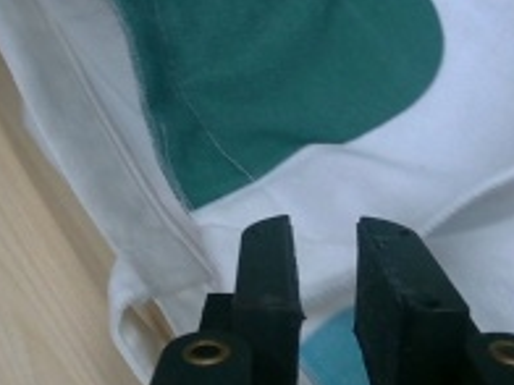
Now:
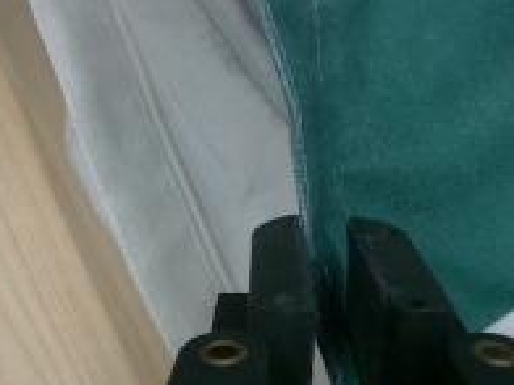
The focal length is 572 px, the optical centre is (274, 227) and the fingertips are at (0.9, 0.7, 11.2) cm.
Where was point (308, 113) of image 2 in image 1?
[144, 47]
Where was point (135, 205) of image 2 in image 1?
[73, 146]
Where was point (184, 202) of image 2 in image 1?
[112, 141]
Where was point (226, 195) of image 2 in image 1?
[136, 124]
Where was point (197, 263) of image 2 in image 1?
[129, 184]
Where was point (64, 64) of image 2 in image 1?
[15, 61]
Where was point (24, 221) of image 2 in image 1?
out of view
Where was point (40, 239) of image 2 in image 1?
[11, 192]
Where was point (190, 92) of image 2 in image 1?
[109, 66]
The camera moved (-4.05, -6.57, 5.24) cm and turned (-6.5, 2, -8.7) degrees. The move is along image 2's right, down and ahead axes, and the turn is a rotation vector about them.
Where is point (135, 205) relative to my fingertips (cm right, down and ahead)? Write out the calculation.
Same point in image 1: (73, 146)
Lens distortion: small
Corrected for the turn = (73, 146) rotated by (6.5, -2, 8.7) degrees = (65, 45)
Disparity in y = 45 - 205 = -160 px
Pixels from centre = 45 - 227 = -182 px
Depth = (focal length · move down - pixels from centre · move ahead) / disparity = (572 · (-6.57) - (-182) · 5.24) / (-160) = (-3758.04 - (-953.68)) / (-160) = -2804.36 / (-160) = 17.5 cm
Right of the camera = (x - centre x) · depth / focal length = (135 - 274) · 17.5 / 572 = -4.3 cm
Down from the camera = (y - centre y) · depth / focal length = (205 - 227) · 17.5 / 572 = -0.7 cm
Offset = (right, down, depth) - fingertips = (-4.3, -0.7, 17.5) - (0.9, 0.7, 11.2) = (-5.2, -1.4, 6.3) cm
Between the fingers? no
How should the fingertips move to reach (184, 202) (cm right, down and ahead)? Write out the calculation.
Same point in image 1: (112, 141)
Lens distortion: small
Corrected for the turn = (112, 141) rotated by (6.5, -2, 8.7) degrees = (106, 46)
Disparity in y = 46 - 202 = -156 px
Pixels from centre = 46 - 227 = -181 px
Depth = (focal length · move down - pixels from centre · move ahead) / disparity = (572 · (-6.57) - (-181) · 5.24) / (-156) = (-3758.04 - (-948.44)) / (-156) = -2809.6 / (-156) = 18.0 cm
Right of the camera = (x - centre x) · depth / focal length = (184 - 274) · 18.0 / 572 = -2.8 cm
Down from the camera = (y - centre y) · depth / focal length = (202 - 227) · 18.0 / 572 = -0.8 cm
Offset = (right, down, depth) - fingertips = (-2.8, -0.8, 18.0) - (0.9, 0.7, 11.2) = (-3.7, -1.5, 6.8) cm
Between the fingers? no
